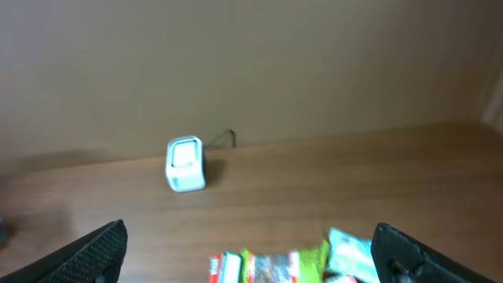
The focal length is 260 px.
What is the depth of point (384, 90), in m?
0.662
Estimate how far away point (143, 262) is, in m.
0.504
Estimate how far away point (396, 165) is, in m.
0.603
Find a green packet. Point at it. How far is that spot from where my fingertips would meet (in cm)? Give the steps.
Where the fingertips would meet: pixel (248, 234), depth ~ 9.5 cm
Green packet: pixel (295, 266), depth ~ 40.4 cm
Ahead = object depth - fingertip depth = 40.4 - 9.5 = 30.9 cm
Right of the fingertips ~ 7.5 cm
Down from the fingertips ~ 16.6 cm
Total distance = sqrt(ahead**2 + right**2 + down**2) = sqrt(30.9**2 + 7.5**2 + 16.6**2) = 35.9 cm
